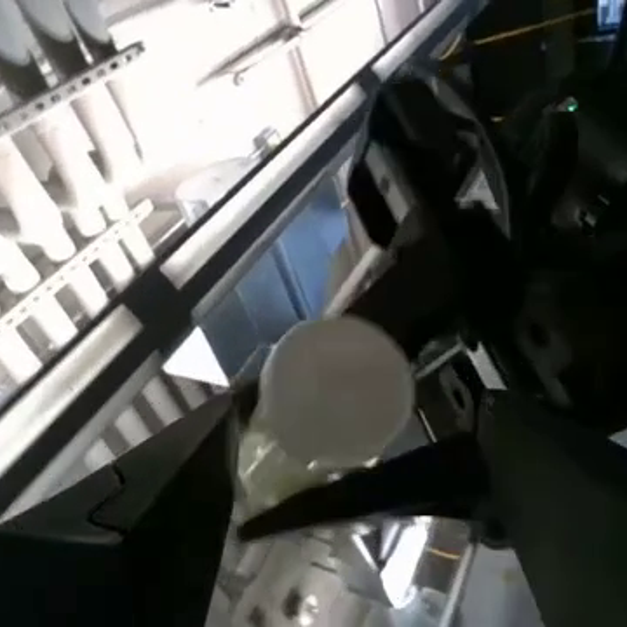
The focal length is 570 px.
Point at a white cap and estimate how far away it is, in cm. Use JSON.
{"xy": [337, 403], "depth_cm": 9.8}
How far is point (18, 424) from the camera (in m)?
0.973
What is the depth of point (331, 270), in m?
2.298
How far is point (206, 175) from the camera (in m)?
1.893
